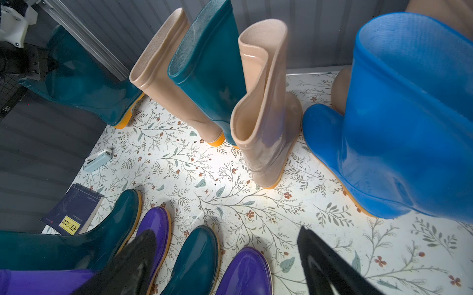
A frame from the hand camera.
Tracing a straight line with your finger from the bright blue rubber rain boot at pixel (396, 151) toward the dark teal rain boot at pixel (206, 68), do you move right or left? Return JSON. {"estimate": "left"}
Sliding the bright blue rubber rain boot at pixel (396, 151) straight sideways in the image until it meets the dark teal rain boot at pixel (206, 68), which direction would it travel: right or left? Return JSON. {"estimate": "left"}
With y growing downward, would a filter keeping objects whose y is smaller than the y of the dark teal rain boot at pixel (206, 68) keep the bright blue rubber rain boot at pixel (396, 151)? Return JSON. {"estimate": "no"}
